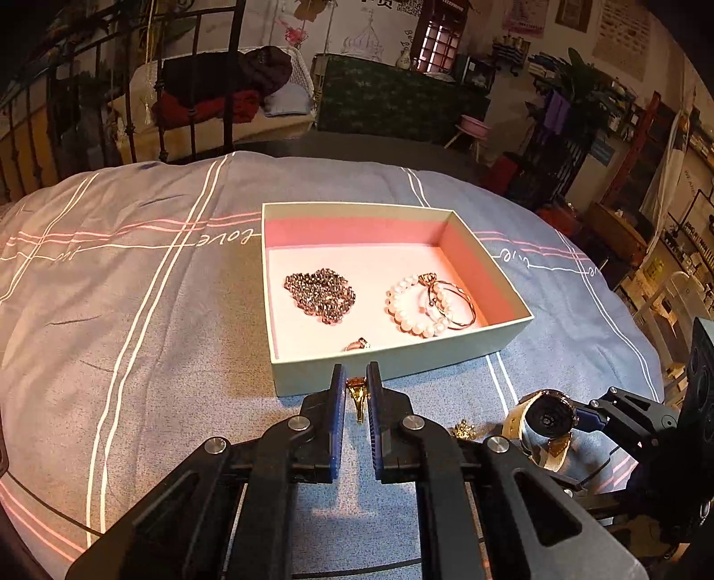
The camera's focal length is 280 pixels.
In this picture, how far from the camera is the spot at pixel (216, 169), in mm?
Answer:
Roughly 333mm.
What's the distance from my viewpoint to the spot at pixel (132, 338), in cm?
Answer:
Roughly 16.8cm.
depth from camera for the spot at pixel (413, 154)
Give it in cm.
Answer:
Roughly 206.2cm.
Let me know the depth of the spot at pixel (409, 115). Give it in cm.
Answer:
Roughly 215.8cm.
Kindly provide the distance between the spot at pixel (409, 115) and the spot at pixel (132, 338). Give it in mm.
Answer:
Roughly 2769mm.
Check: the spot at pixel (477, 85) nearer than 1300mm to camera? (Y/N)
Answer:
N.
